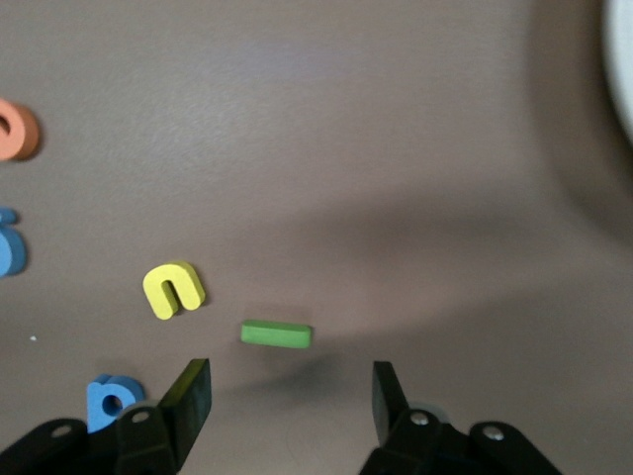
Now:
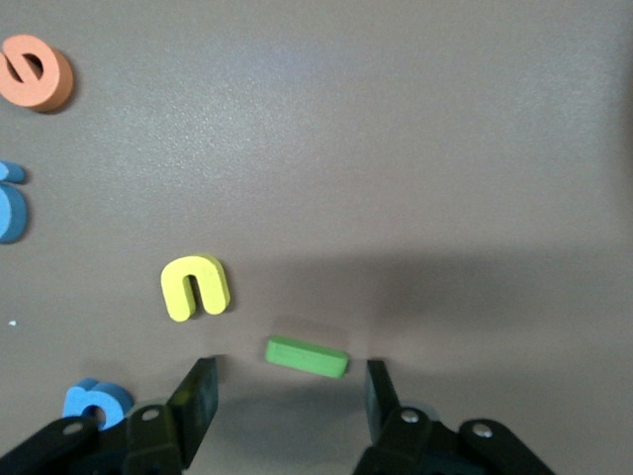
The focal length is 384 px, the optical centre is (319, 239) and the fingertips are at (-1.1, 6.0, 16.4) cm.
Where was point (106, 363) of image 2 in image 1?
[114, 360]
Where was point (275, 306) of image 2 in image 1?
[243, 295]
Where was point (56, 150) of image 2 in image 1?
[37, 191]
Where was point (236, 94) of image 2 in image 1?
[179, 118]
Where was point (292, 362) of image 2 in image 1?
[264, 340]
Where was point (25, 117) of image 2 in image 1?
[4, 167]
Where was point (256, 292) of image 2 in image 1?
[225, 286]
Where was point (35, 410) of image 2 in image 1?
[66, 404]
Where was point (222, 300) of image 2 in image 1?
[196, 297]
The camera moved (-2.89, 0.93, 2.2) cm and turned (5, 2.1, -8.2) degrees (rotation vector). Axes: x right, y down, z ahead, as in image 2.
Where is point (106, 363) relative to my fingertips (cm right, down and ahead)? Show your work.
In image 1: (114, 360)
Lens distortion: small
Corrected for the turn = (114, 360) rotated by (-5, -2.1, 8.2) degrees = (71, 367)
Disparity in x = 71 - 106 = -35 px
Pixels from centre = 71 - 319 = -248 px
Depth = (focal length * move right - pixels from centre * move ahead) / disparity = (384 * (-2.89) - (-248) * 2.2) / (-35) = (-1109.76 - (-545.6)) / (-35) = -564.16 / (-35) = 16.1 cm
Right of the camera = (x - centre x) * depth / focal length = (106 - 319) * 16.1 / 384 = -8.9 cm
Down from the camera = (y - centre y) * depth / focal length = (363 - 239) * 16.1 / 384 = 5.2 cm
Offset = (right, down, depth) - fingertips = (-8.9, 5.2, 16.1) - (-1.1, 6.0, 16.4) = (-7.8, -0.8, -0.3) cm
Between the fingers? no
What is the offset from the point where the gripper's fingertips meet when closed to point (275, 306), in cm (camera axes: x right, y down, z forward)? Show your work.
In image 1: (243, 295)
Lens distortion: small
Corrected for the turn = (243, 295) rotated by (-5, -2.1, 8.2) degrees = (217, 317)
Disparity in x = 217 - 275 = -58 px
Pixels from centre = 217 - 319 = -102 px
Depth = (focal length * move right - pixels from centre * move ahead) / disparity = (384 * (-2.89) - (-102) * 2.2) / (-58) = (-1109.76 - (-224.4)) / (-58) = -885.36 / (-58) = 15.3 cm
Right of the camera = (x - centre x) * depth / focal length = (275 - 319) * 15.3 / 384 = -1.8 cm
Down from the camera = (y - centre y) * depth / focal length = (306 - 239) * 15.3 / 384 = 2.7 cm
Offset = (right, down, depth) - fingertips = (-1.8, 2.7, 15.3) - (-1.1, 6.0, 16.4) = (-0.7, -3.3, -1.1) cm
Between the fingers? no
